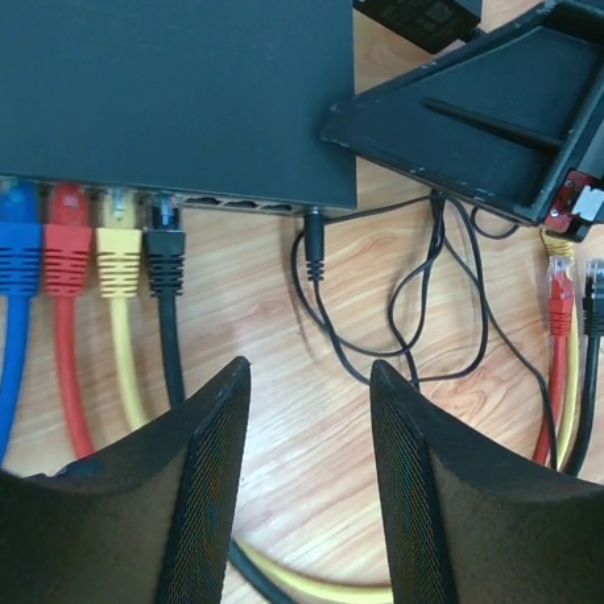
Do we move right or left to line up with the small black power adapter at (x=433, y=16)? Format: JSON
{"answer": "right"}
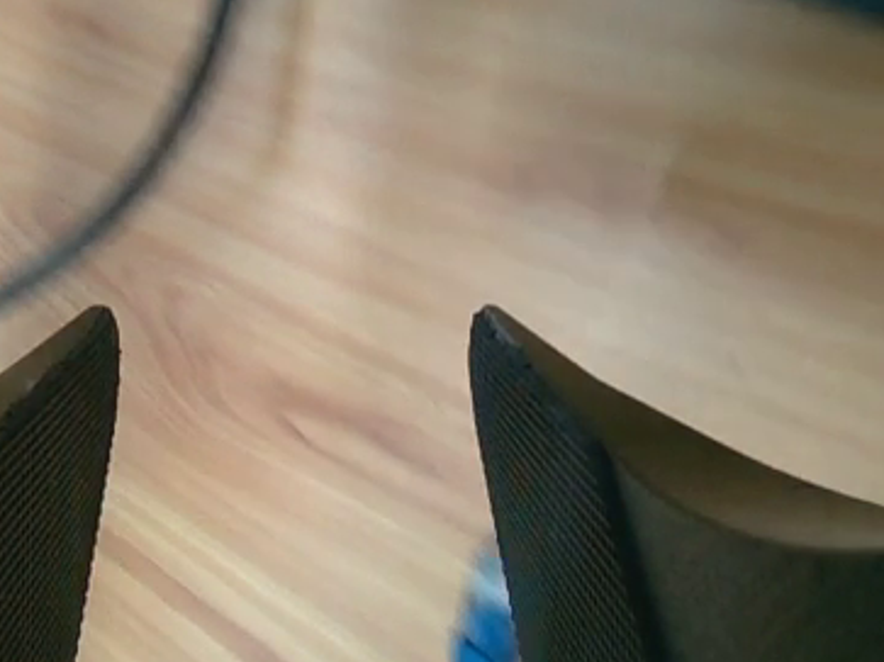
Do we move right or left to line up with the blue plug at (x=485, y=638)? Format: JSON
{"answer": "right"}
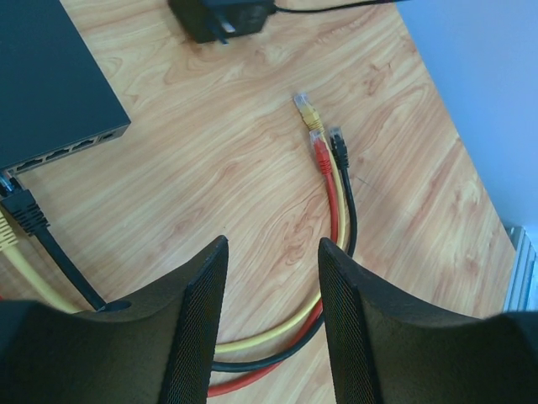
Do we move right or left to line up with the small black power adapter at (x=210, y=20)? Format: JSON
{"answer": "left"}
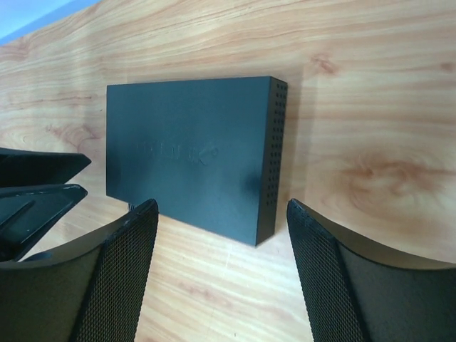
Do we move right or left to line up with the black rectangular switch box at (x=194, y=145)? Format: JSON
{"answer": "left"}
